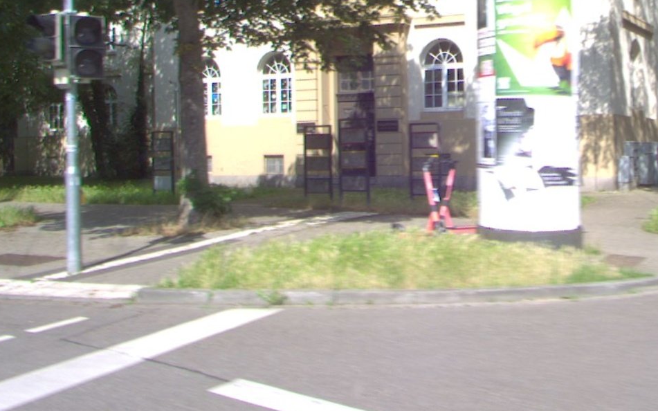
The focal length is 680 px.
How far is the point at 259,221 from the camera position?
13352mm

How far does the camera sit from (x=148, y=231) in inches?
484

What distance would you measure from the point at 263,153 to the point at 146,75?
1156 centimetres

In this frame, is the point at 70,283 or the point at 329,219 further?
the point at 329,219

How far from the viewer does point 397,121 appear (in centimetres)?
2273

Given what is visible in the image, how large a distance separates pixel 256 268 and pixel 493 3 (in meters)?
4.44

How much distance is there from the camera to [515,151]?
8.55 meters

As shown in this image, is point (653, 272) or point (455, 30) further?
point (455, 30)

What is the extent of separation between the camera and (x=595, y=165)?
64.3ft

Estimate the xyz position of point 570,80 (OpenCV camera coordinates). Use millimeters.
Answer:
(3159, -1562, 8470)

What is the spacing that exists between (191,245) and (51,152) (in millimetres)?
34312

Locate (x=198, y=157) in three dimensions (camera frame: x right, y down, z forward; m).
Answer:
(-2.23, -0.83, 12.55)

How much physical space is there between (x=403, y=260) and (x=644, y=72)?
62.9 feet

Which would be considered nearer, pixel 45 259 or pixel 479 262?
pixel 479 262

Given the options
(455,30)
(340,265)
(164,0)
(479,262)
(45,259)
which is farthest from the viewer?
(455,30)

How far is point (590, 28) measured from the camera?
19.4m

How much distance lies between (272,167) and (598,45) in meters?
12.6

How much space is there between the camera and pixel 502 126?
28.1 ft

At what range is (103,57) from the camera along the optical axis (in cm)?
890

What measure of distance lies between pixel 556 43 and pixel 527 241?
2505 mm

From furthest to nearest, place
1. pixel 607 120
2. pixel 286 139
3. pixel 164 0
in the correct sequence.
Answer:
pixel 286 139, pixel 607 120, pixel 164 0

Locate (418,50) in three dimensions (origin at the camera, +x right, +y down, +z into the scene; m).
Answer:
(3.01, -5.05, 22.65)

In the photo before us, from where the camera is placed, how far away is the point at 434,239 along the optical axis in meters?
8.58
